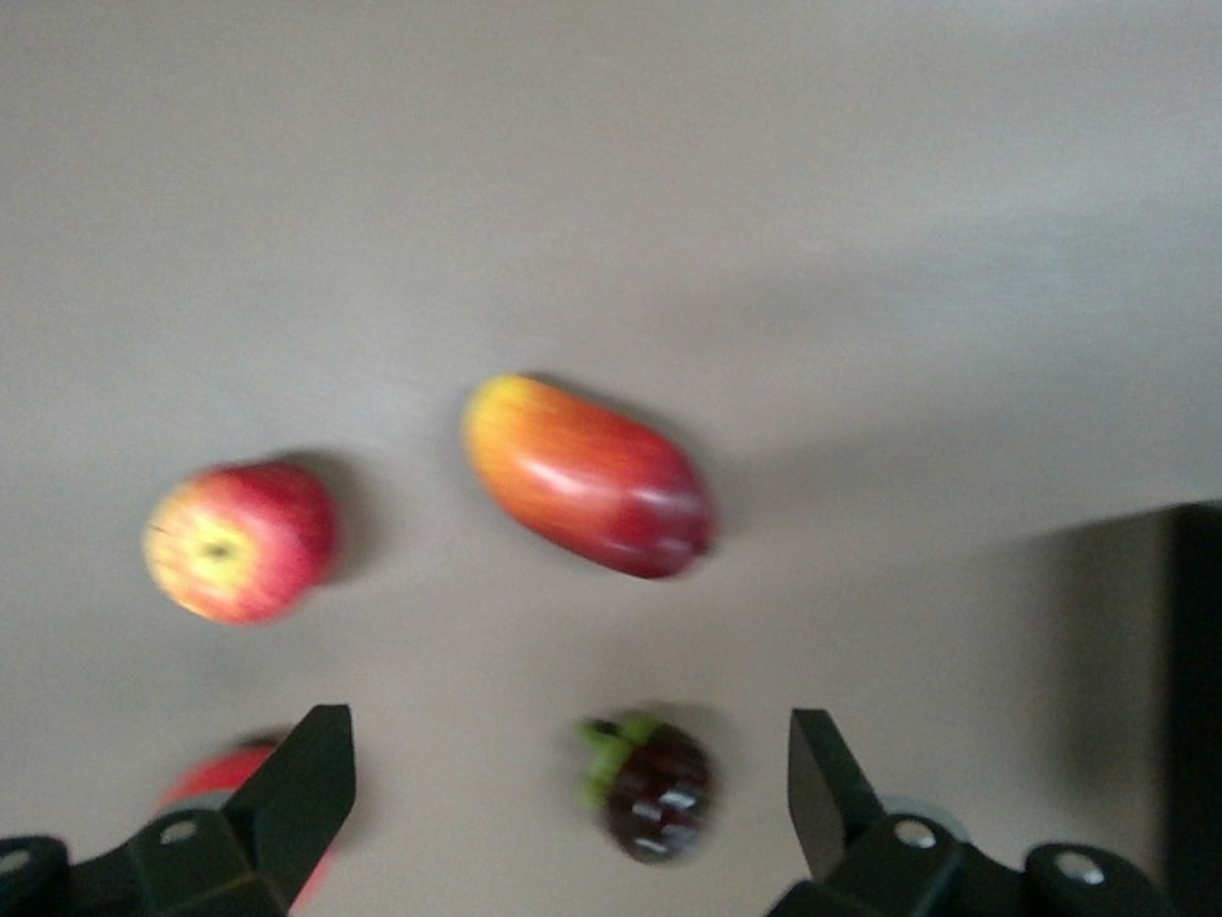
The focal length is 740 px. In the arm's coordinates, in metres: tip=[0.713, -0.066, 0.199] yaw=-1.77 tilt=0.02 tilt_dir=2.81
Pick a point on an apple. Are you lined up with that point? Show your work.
Apple: pixel (243, 535)
Spot straight below the gripper: (595, 570)
Gap right in the picture ~ -0.143 m
Gap up in the picture ~ 0.021 m
Picture right, in the arm's axes = (cos(yaw), sin(yaw)) = (cos(-1.77), sin(-1.77)) = (-0.198, -0.980)
Picture up, in the arm's axes = (-sin(yaw), cos(yaw)) = (0.980, -0.198)
Move = gap right * picture right + gap up * picture up = -0.143 * (-0.198, -0.980) + 0.021 * (0.980, -0.198) = (0.049, 0.136) m
Target = tip + move = (0.713, -0.066) + (0.049, 0.136) = (0.762, 0.070) m
Length of the move = sqrt(0.049**2 + 0.136**2) = 0.145 m
Lined up (within 0.02 m)? 0.145 >= 0.02, so no
